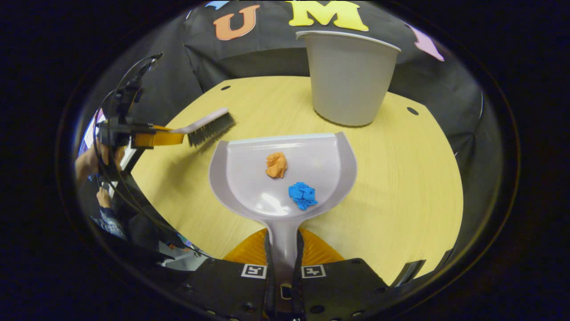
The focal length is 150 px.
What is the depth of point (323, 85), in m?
0.24
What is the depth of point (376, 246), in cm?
16.4
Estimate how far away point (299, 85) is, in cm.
46.1
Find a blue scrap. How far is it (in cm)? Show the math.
Pixel: (301, 193)
Endpoints: (294, 200), (314, 188)
Size in pixels = √((314 - 294)² + (200 - 188)²) = 23 px
Actual size ≈ 2.8 cm
Distance from the camera = focal length · actual size / size in pixels = 150 · 2.8 / 23 = 18.3 cm
